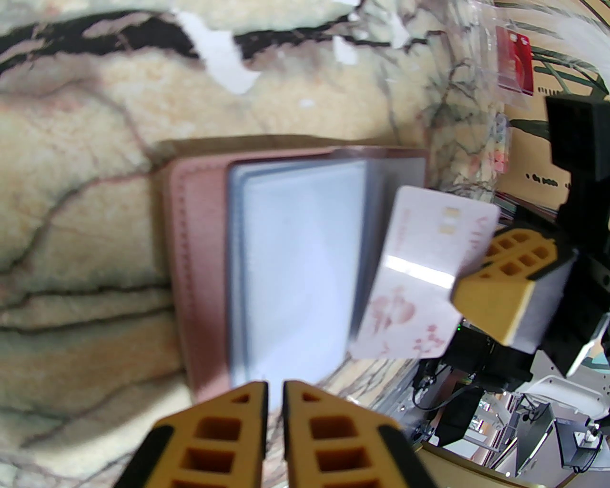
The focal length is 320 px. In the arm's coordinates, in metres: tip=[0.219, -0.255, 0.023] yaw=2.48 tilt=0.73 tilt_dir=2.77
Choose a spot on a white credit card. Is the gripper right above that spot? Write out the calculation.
White credit card: pixel (415, 267)
Going straight down, the gripper lands at: (240, 366)
Gap right in the picture ≈ 0.073 m
Gap up in the picture ≈ 0.023 m
Picture right, in the arm's axes = (cos(yaw), sin(yaw)) = (cos(2.48), sin(2.48)) = (-0.789, 0.614)
Picture up, in the arm's axes = (-sin(yaw), cos(yaw)) = (-0.614, -0.789)
Move = gap right × picture right + gap up × picture up = 0.073 × (-0.789, 0.614) + 0.023 × (-0.614, -0.789) = (-0.072, 0.027) m
New position = tip + move = (0.219, -0.255) + (-0.072, 0.027) = (0.147, -0.228) m
Length of the move = √((-0.072)² + 0.027²) = 0.077 m
Lined up (within 0.02 m)? 0.077 ≥ 0.02, so no
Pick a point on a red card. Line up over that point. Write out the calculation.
Red card: pixel (514, 62)
Going straight down, the gripper lands at: (240, 366)
Gap right in the picture ≈ 0.353 m
Gap up in the picture ≈ 0.203 m
Picture right, in the arm's axes = (cos(yaw), sin(yaw)) = (cos(2.48), sin(2.48)) = (-0.789, 0.614)
Picture up, in the arm's axes = (-sin(yaw), cos(yaw)) = (-0.614, -0.789)
Move = gap right × picture right + gap up × picture up = 0.353 × (-0.789, 0.614) + 0.203 × (-0.614, -0.789) = (-0.403, 0.057) m
New position = tip + move = (0.219, -0.255) + (-0.403, 0.057) = (-0.184, -0.198) m
Length of the move = √((-0.403)² + 0.057²) = 0.407 m
Lined up to begin with (within 0.02 m)? 0.407 ≥ 0.02, so no
